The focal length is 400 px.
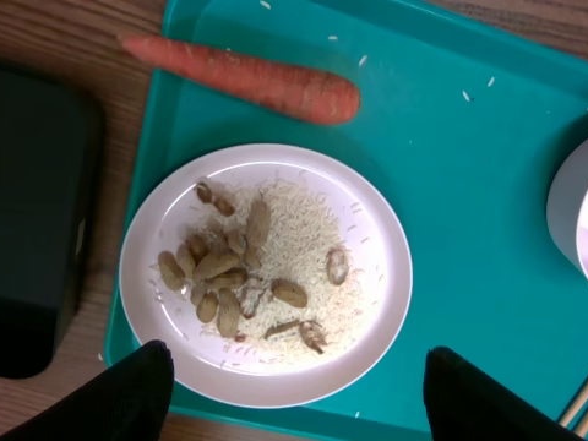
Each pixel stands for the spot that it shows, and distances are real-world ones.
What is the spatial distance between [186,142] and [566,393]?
13.83 inches

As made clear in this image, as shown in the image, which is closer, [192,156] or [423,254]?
[192,156]

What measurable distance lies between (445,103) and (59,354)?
31.7 centimetres

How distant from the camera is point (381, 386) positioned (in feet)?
1.008

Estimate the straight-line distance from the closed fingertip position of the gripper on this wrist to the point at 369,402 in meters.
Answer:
0.249

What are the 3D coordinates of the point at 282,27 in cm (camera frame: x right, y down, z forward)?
(-0.7, -11.1, 22.8)

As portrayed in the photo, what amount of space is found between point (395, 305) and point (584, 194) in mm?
129

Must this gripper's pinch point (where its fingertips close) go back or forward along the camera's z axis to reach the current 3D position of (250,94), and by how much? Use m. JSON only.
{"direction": "forward", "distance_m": 0.119}

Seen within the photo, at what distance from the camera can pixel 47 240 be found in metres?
0.259

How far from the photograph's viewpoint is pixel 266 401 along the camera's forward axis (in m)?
0.284

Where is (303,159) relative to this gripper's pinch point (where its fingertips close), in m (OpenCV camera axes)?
(0.005, -0.071, 0.146)

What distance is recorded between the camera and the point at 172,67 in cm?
20.8

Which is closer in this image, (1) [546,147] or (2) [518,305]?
(1) [546,147]

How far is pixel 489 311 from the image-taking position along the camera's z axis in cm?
29.1

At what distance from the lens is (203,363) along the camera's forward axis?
0.285 metres

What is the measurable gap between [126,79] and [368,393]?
0.915ft

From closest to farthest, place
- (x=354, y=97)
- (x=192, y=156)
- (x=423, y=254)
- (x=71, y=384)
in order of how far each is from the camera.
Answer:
1. (x=354, y=97)
2. (x=192, y=156)
3. (x=423, y=254)
4. (x=71, y=384)

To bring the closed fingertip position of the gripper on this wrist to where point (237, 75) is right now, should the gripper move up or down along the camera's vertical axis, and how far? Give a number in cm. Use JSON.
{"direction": "up", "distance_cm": 11.0}

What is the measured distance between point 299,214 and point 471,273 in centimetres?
13.2

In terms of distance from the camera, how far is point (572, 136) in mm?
254

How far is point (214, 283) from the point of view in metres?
0.255

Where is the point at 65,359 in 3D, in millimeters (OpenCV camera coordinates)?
(-166, 101, 290)

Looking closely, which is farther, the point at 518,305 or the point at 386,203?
the point at 518,305

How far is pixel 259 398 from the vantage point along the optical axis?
0.284 metres

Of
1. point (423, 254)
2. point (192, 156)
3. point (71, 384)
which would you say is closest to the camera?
point (192, 156)

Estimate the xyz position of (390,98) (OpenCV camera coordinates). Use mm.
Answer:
(59, -75, 242)

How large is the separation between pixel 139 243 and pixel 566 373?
1.107 ft
